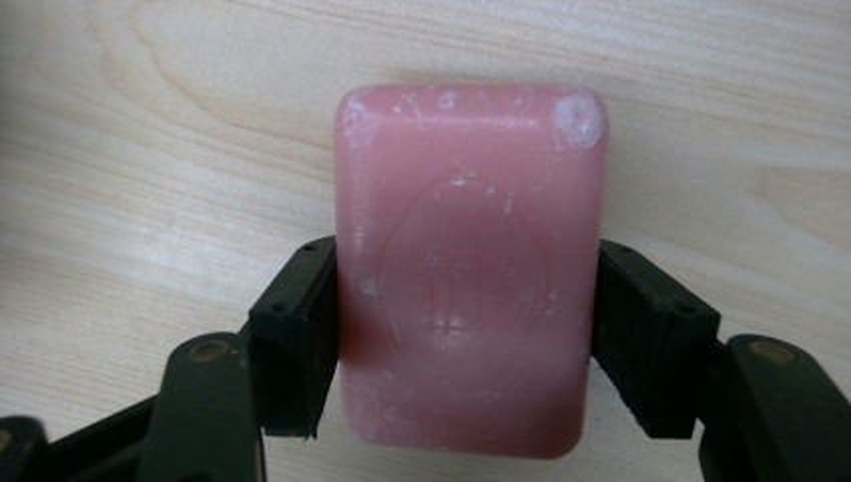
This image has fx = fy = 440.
For my lab report, what is the width of the pink soap bar at (470, 161)? (Unit: m)
approximately 0.047 meters

Need to know how long the pink soap bar at (470, 161) is before moving on. (Unit: m)
approximately 0.068 meters

How far back from the lens is the pink soap bar at (470, 161)? (Unit: m)
approximately 0.074 meters

